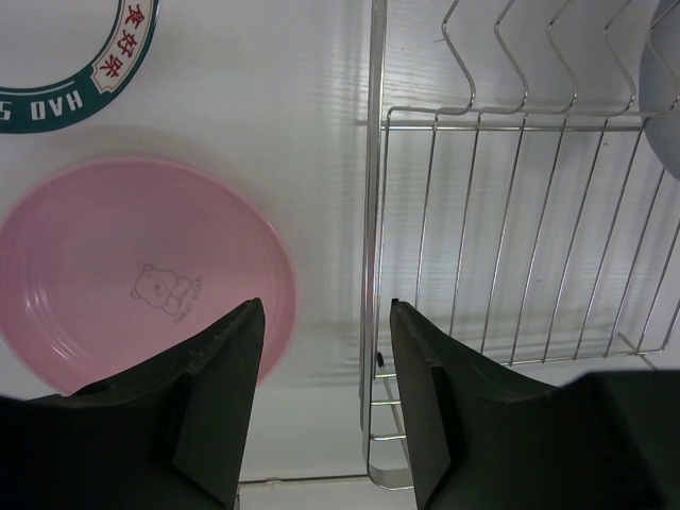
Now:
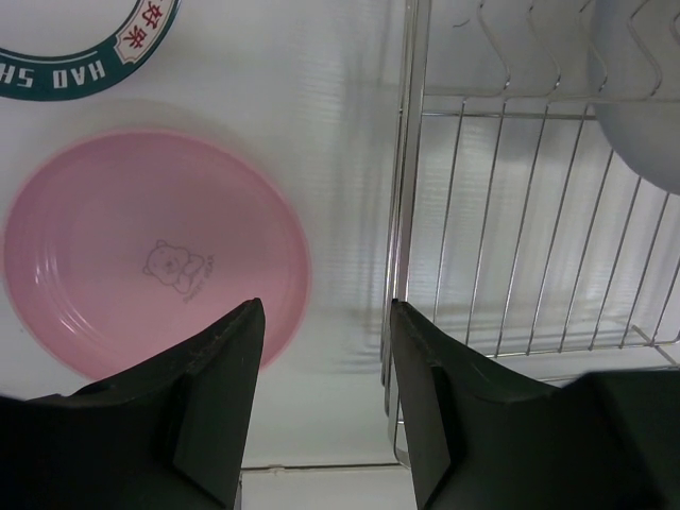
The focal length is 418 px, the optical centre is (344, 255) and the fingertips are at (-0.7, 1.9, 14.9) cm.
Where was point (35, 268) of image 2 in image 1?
[24, 296]
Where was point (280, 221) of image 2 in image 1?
[264, 242]
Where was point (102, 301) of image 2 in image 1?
[93, 325]
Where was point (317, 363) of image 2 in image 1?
[304, 377]
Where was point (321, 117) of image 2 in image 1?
[303, 134]
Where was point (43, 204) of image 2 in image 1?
[27, 234]
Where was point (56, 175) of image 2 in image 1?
[40, 205]
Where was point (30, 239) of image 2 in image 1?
[17, 269]
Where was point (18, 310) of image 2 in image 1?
[8, 339]
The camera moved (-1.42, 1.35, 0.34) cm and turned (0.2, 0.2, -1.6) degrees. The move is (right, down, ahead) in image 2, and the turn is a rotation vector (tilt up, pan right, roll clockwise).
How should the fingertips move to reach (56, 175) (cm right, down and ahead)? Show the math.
Match in image 1: (40, 205)
Lens distortion: small
With the camera's turn undone = (40, 205) rotated by (-0.2, -0.2, 1.6) degrees = (39, 198)
Shift in y = 198 − 175 = 23 px
Pixels from centre = 198 − 255 = -57 px
Depth = (focal length × move down − pixels from centre × move ahead) / shift = (418 × 1.35 − (-57) × 0.34) / 23 = (564.3 − (-19.38)) / 23 = 583.68 / 23 = 25.4 cm
Right of the camera ≈ -17.7 cm
Down from the camera ≈ -4.9 cm
Offset = (right, down, depth) − fingertips = (-17.7, -4.9, 25.4) − (-0.7, 1.9, 14.9) = (-17.0, -6.8, 10.5) cm
If I closed now, would that point be between the fingertips? no
